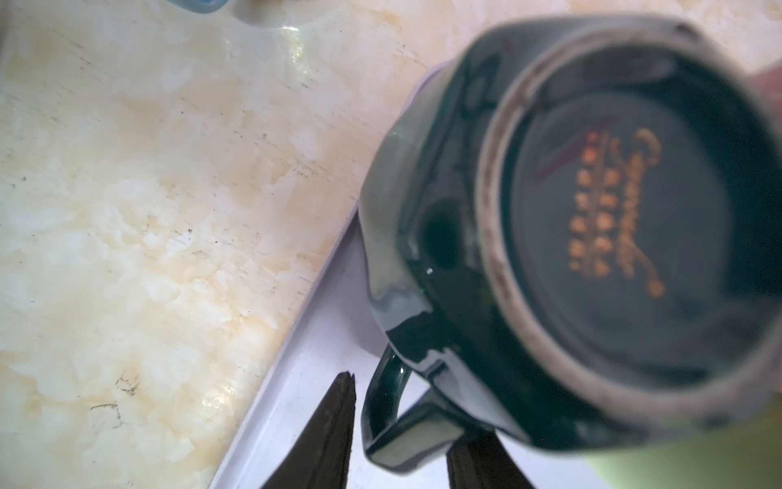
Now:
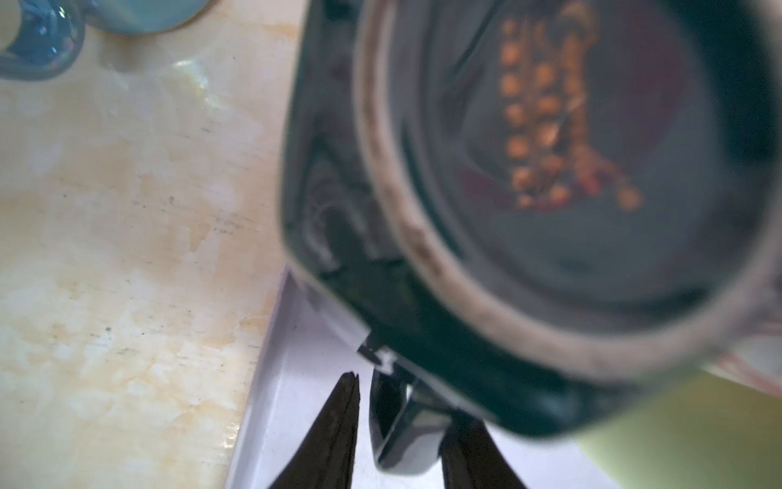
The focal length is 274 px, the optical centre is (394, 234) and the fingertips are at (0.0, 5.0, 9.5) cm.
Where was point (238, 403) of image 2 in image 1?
[280, 325]
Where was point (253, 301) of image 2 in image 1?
[312, 239]
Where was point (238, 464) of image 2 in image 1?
[269, 383]
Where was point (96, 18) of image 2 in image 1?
out of view
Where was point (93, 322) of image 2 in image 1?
[179, 221]
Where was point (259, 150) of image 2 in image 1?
[344, 112]
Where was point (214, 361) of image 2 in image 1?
[268, 282]
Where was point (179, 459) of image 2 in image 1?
[220, 358]
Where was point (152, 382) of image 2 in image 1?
[214, 286]
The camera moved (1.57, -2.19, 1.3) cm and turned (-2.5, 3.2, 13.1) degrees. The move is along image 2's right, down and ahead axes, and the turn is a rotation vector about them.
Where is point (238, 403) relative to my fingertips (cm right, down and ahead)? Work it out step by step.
In image 1: (280, 325)
Lens distortion: small
Without the rotation = (280, 325) rotated by (2.5, -3.2, -13.1) degrees = (286, 339)
Disparity in y = 339 − 403 = -64 px
Pixels from centre = 339 − 234 = 105 px
Depth = (focal length × move down − pixels from centre × move ahead) ÷ disparity = (274 × (-2.19) − 105 × 1.3) ÷ (-64) = (-600.06 − 136.5) ÷ (-64) = -736.56 ÷ (-64) = 11.5 cm
Right of the camera ≈ -6.6 cm
Down from the camera ≈ 6.7 cm
Offset = (right, down, depth) − fingertips = (-6.6, 6.7, 11.5) − (0.0, 5.0, 9.5) = (-6.6, 1.7, 2.0) cm
If I closed now, would that point be between the fingertips? no
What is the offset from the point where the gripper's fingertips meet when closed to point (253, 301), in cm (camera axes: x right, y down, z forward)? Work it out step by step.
In image 1: (312, 239)
Lens distortion: small
Without the rotation = (312, 239) rotated by (2.5, -3.2, -13.1) degrees = (297, 248)
Disparity in y = 248 − 301 = -53 px
Pixels from centre = 248 − 234 = 14 px
Depth = (focal length × move down − pixels from centre × move ahead) ÷ disparity = (274 × (-2.19) − 14 × 1.3) ÷ (-53) = (-600.06 − 18.2) ÷ (-53) = -618.26 ÷ (-53) = 11.7 cm
Right of the camera ≈ -6.1 cm
Down from the camera ≈ 2.7 cm
Offset = (right, down, depth) − fingertips = (-6.1, 2.7, 11.7) − (0.0, 5.0, 9.5) = (-6.1, -2.3, 2.2) cm
If I closed now, would that point be between the fingertips? no
